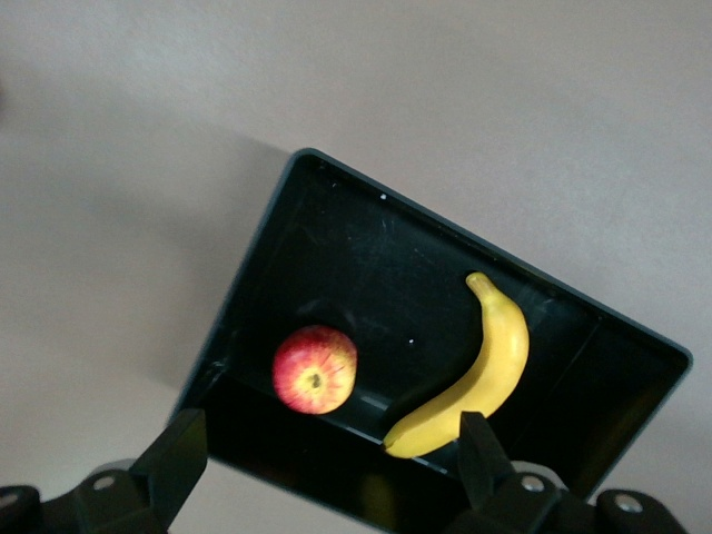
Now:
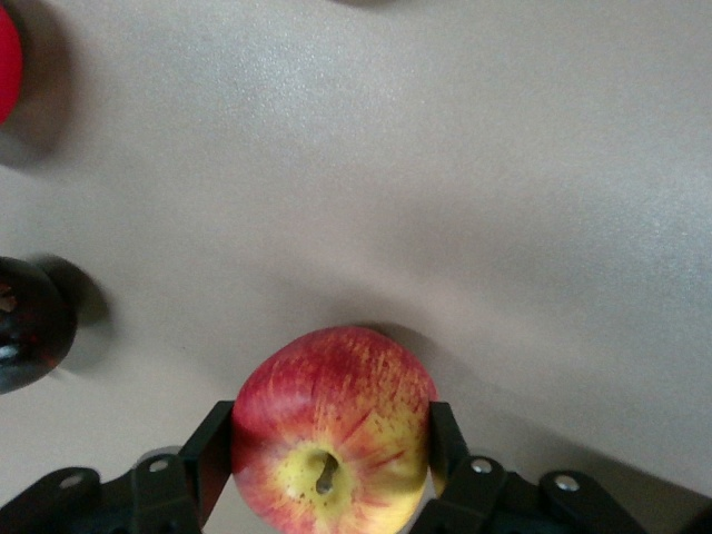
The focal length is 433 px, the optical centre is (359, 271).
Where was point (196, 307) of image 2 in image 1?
[45, 76]
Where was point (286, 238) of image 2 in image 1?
[94, 31]
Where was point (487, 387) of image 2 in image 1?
[206, 112]
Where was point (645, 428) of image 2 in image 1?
[282, 127]
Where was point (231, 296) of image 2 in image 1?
[66, 68]
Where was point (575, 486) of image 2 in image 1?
on the gripper
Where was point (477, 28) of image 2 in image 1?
out of view
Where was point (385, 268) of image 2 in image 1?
[147, 47]
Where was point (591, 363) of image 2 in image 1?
[252, 93]
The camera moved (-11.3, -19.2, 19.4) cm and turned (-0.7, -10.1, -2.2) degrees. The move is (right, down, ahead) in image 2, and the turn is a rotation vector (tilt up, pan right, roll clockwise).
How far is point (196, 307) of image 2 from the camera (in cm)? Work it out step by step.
In image 1: (45, 76)
Lens distortion: small
With the camera's turn undone = (45, 76) rotated by (0.7, 10.1, 2.2) degrees = (155, 80)
Parallax in y = 80 - 307 = -227 px
Pixels from centre = 80 - 271 = -191 px
Depth = (focal length * move down - pixels from centre * move ahead) / parallax = (433 * (-19.2) - (-191) * 19.4) / (-227) = (-8313.6 - (-3705.4)) / (-227) = -4608.2 / (-227) = 20.3 cm
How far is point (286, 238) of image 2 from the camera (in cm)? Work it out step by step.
In image 1: (94, 31)
Lens distortion: small
With the camera's turn undone = (94, 31) rotated by (0.7, 10.1, 2.2) degrees = (197, 36)
Parallax in y = 36 - 238 = -202 px
Pixels from centre = 36 - 271 = -235 px
Depth = (focal length * move down - pixels from centre * move ahead) / parallax = (433 * (-19.2) - (-235) * 19.4) / (-202) = (-8313.6 - (-4559)) / (-202) = -3754.6 / (-202) = 18.6 cm
